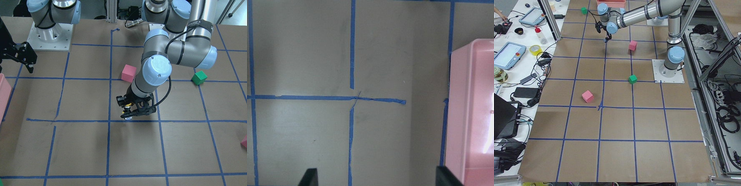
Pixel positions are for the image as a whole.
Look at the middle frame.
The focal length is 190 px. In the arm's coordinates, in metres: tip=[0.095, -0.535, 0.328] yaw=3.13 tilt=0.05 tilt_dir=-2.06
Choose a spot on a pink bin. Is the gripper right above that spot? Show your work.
Pink bin: at (473, 105)
Going straight down, the gripper lands at: (363, 117)
Error right in the picture ≈ 0.274 m
Error up in the picture ≈ 0.024 m
Picture right, in the arm's axes = (cos(yaw), sin(yaw)) = (cos(3.13), sin(3.13)) = (-1.000, 0.012)
Picture up, in the arm's axes = (-sin(yaw), cos(yaw)) = (-0.012, -1.000)
Move = error right × picture right + error up × picture up = 0.274 × (-1.000, 0.012) + 0.024 × (-0.012, -1.000) = (-0.274, -0.021) m
Target = tip + move = (0.095, -0.535) + (-0.274, -0.021) = (-0.179, -0.556) m
Length of the move = √((-0.274)² + (-0.021)²) = 0.275 m
Lined up (within 0.02 m)? 0.275 ≥ 0.02, so no
